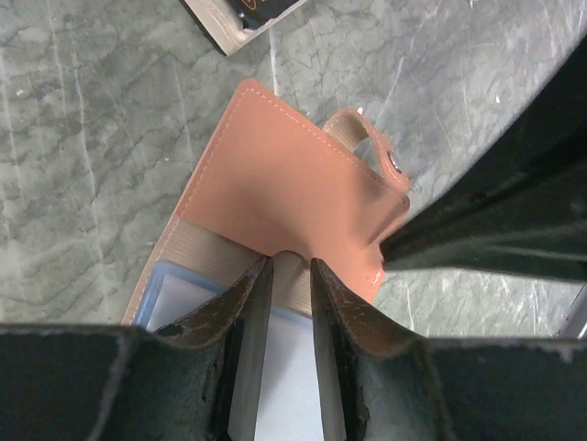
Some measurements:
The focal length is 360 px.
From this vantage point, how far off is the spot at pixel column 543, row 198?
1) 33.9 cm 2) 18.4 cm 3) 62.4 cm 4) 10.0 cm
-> 4)
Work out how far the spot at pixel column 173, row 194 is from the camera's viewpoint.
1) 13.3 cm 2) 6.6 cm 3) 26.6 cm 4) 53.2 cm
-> 1)
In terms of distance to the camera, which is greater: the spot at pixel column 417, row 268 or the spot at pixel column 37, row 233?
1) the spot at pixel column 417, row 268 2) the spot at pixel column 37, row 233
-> 1)
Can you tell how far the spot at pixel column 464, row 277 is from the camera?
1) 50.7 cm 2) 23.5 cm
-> 2)
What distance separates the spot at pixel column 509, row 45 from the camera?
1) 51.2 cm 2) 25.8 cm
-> 2)
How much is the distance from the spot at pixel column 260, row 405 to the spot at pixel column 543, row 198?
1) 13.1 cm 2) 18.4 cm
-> 1)
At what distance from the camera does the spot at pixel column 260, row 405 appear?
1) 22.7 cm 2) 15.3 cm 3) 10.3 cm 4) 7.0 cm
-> 2)
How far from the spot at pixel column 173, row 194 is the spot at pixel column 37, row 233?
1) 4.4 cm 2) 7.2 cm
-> 1)
